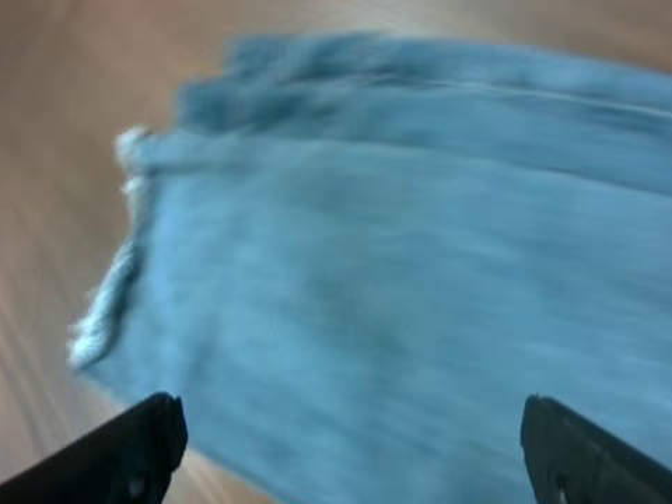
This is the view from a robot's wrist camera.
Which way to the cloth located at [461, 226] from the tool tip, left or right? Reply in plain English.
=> To line up with the cloth located at [461, 226], the gripper must shift right.
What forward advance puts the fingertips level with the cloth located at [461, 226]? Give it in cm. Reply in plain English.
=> For the fingertips to be even with the cloth located at [461, 226], the arm must advance 12.4 centimeters.
